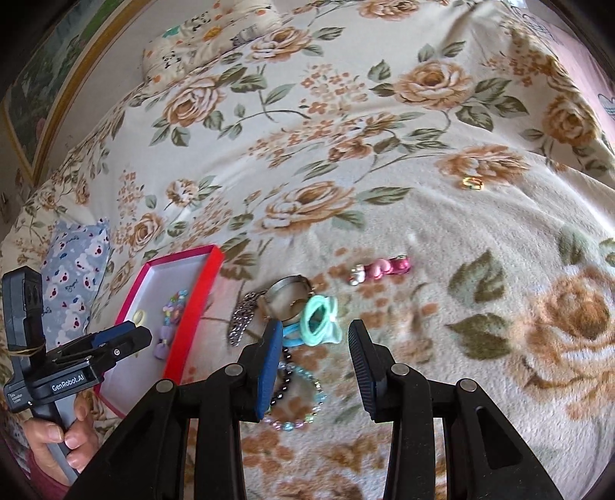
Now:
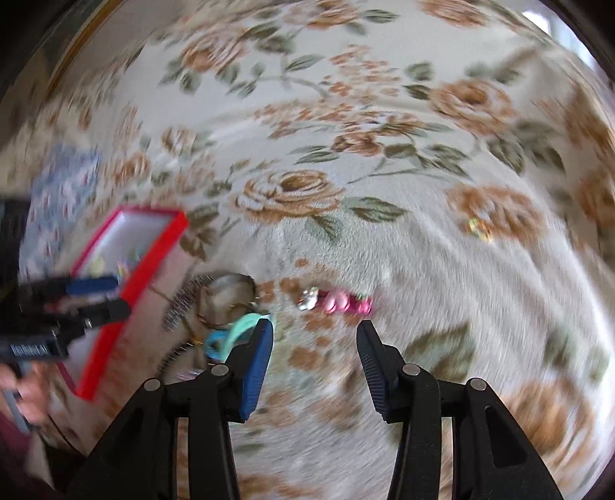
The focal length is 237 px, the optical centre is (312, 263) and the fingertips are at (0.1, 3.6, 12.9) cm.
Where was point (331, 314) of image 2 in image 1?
[380, 279]
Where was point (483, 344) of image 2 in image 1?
[507, 262]
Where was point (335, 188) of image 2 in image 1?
[345, 189]
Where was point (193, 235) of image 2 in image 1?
[231, 264]
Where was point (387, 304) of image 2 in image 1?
[421, 258]
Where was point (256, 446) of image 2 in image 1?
[355, 408]
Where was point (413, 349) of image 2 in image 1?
[454, 283]
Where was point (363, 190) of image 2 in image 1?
[369, 184]
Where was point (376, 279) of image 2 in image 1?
[405, 243]
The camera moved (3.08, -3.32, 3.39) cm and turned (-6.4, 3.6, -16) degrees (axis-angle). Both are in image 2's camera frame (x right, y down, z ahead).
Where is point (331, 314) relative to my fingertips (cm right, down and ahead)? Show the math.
In image 1: (380, 279)
Lens distortion: small
With the camera's turn undone = (380, 279) rotated by (6.4, -3.6, 16) degrees = (361, 269)
Shift in y = 269 − 314 = -45 px
Pixels from centre = 269 − 263 = 6 px
Depth = (focal length × move down − pixels from centre × move ahead) ÷ shift = (237 × (-3.32) − 6 × 3.39) ÷ (-45) = (-786.84 − 20.34) ÷ (-45) = -807.18 ÷ (-45) = 17.9 cm
Right of the camera = (x − centre x) × depth ÷ focal length = (331 − 312) × 17.9 ÷ 237 = 1.4 cm
Down from the camera = (y − centre y) × depth ÷ focal length = (314 − 263) × 17.9 ÷ 237 = 3.9 cm
Offset = (right, down, depth) − fingertips = (1.4, 3.9, 17.9) − (0.1, 3.6, 12.9) = (1.3, 0.3, 5.0) cm
Between the fingers? no
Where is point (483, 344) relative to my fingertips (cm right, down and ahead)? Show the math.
In image 1: (507, 262)
Lens distortion: too large to triangulate
Depth by eye ≈ 13.6 cm
Right of the camera ≈ 12.9 cm
Down from the camera ≈ 6.1 cm
Offset = (right, down, depth) − fingertips = (12.9, 6.1, 13.6) − (0.1, 3.6, 12.9) = (12.8, 2.5, 0.7) cm
Between the fingers? no
